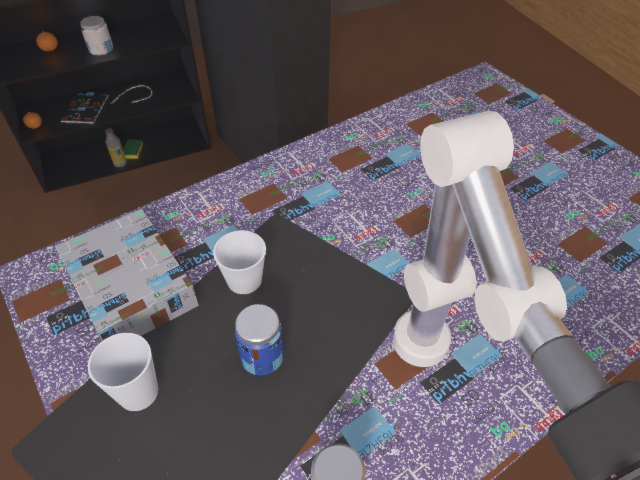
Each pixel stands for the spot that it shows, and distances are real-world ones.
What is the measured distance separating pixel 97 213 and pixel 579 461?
2071 mm

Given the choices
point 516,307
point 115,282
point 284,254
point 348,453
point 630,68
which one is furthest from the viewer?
point 630,68

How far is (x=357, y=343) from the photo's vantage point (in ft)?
2.921

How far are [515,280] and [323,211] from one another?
21.33 inches

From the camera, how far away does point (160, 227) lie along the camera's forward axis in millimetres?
1054

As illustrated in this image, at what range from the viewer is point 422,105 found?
132.7cm

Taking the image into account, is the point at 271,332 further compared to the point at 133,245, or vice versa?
the point at 133,245

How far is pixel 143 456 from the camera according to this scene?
2.518 ft

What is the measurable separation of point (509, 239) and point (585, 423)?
0.654 feet

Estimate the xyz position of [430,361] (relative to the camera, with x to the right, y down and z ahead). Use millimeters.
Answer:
(176, 193, 847)

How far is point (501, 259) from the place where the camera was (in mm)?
597

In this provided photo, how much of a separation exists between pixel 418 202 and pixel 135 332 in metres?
0.603

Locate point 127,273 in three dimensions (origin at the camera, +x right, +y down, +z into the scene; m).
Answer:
(-0.325, 0.057, 0.900)

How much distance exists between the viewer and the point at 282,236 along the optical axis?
1042 mm

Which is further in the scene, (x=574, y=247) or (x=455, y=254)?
(x=574, y=247)

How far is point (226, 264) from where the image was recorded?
95.6 centimetres

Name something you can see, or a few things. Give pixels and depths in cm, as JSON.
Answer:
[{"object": "box", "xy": [127, 276], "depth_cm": 89.6}]

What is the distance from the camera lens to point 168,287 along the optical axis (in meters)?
0.882
